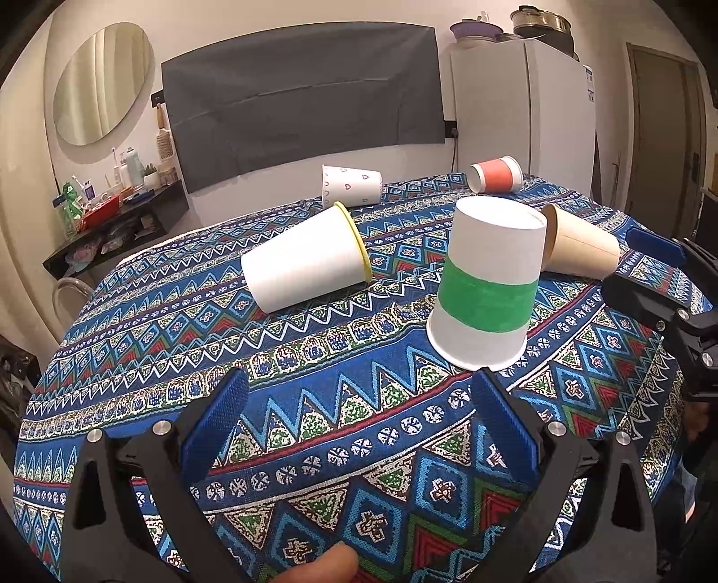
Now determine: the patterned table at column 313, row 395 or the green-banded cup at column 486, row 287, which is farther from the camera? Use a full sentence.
Of the patterned table at column 313, row 395 and the green-banded cup at column 486, row 287, the camera is farther from the patterned table.
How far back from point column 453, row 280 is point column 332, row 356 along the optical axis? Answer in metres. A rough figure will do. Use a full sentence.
With point column 453, row 280 set to zero depth, point column 332, row 356 sits at 0.04 m.
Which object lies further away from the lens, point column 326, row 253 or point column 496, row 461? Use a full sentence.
Between point column 496, row 461 and point column 326, row 253, the one that lies farther from the camera is point column 326, row 253.
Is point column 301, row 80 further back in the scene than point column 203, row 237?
Yep
